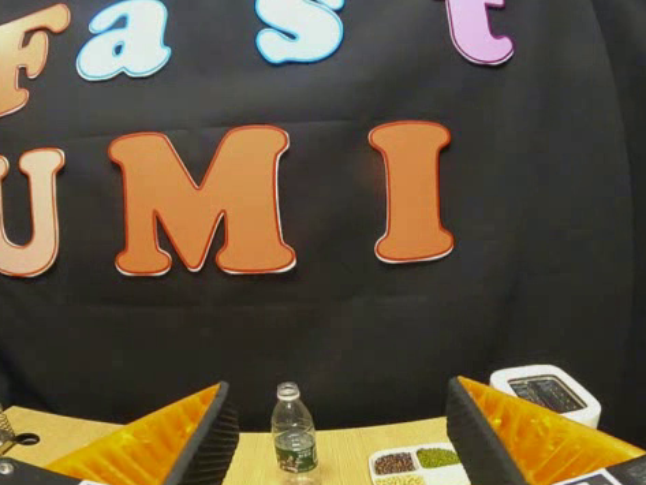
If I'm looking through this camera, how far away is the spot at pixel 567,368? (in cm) I'd say 87.7 centimeters.
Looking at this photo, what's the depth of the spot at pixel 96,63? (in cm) Around 79.2 centimeters.
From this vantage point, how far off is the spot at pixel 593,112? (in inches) About 34.2 inches from the camera.
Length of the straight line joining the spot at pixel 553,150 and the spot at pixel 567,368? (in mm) It comes to 576 millimeters.
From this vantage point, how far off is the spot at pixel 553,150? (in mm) Roughly 867 millimeters from the viewpoint.
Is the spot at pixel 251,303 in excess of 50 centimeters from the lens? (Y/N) Y
